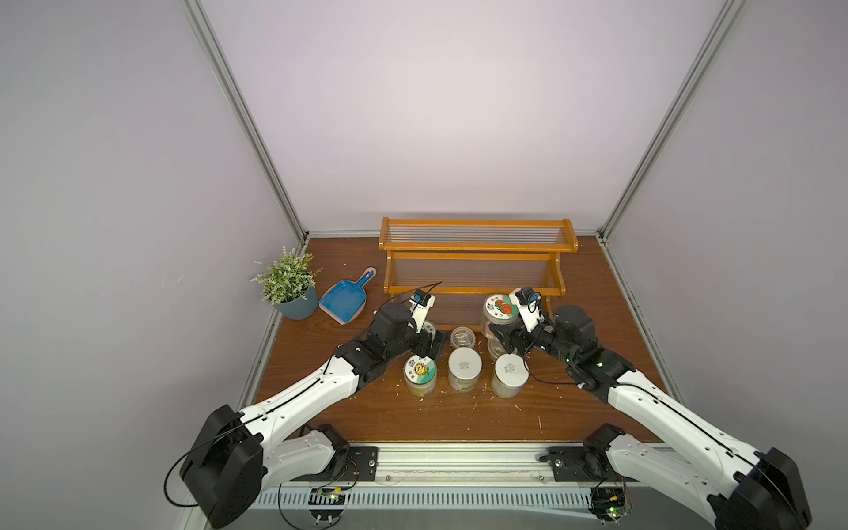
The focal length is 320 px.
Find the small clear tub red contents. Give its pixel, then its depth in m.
(461, 336), 0.894 m
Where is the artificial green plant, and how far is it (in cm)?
(287, 277), 89.0 cm
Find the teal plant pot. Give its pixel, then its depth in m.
(301, 308), 0.915 m
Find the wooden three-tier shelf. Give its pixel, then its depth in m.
(444, 259), 0.959 m
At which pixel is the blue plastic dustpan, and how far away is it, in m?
(344, 300), 1.048 m
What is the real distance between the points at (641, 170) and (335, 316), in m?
1.079
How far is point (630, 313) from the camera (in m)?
1.035
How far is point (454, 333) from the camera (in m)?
0.899
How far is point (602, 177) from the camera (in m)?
1.070
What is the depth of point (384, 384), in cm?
87.8
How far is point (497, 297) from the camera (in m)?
0.790
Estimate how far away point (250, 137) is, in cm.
93.7
